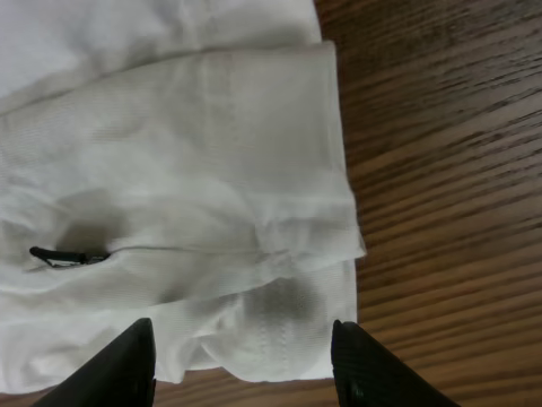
[request] What is the distance between the camera and the spot at (320, 279) in cm? Number only.
[reply] 11.3
[request] What is the distance between the camera and the spot at (283, 315) in cm? Number only.
[reply] 11.9
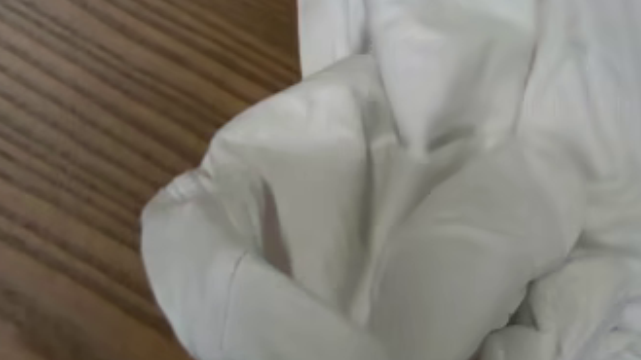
[request] What is the distance between the camera and the spot at (421, 213) in cm? Number only.
[reply] 22.9
[request] What is the distance between the camera and the spot at (88, 238) in cm? Number only.
[reply] 23.1
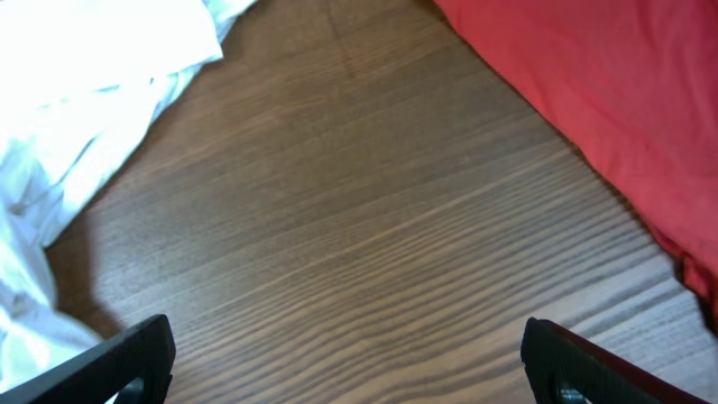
[request] What is the distance between the camera and the spot at (18, 157) in cm? Number only.
[reply] 30.7
[request] What is the distance between the camera and the spot at (461, 315) in cm? Number only.
[reply] 28.8
